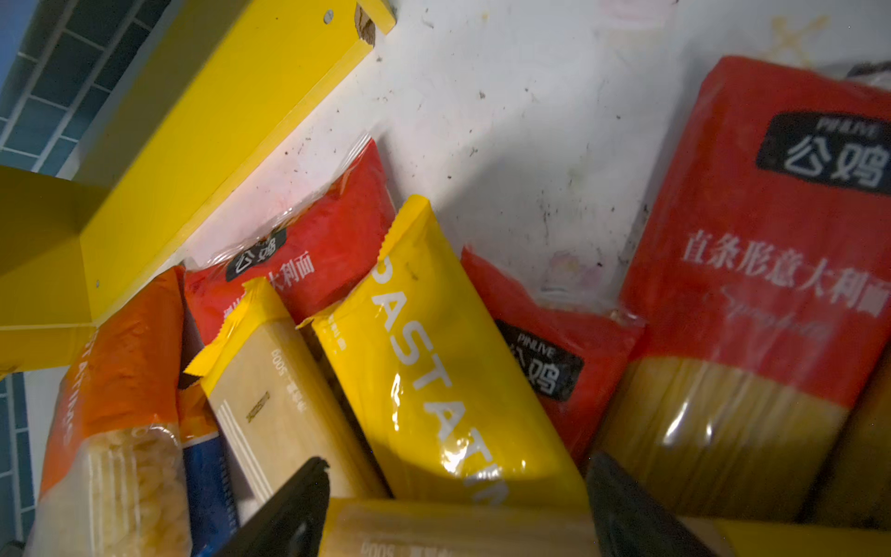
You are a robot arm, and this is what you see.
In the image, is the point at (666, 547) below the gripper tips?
yes
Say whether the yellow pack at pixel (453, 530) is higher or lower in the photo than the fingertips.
lower
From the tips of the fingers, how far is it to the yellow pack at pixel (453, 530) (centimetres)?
2.9 centimeters
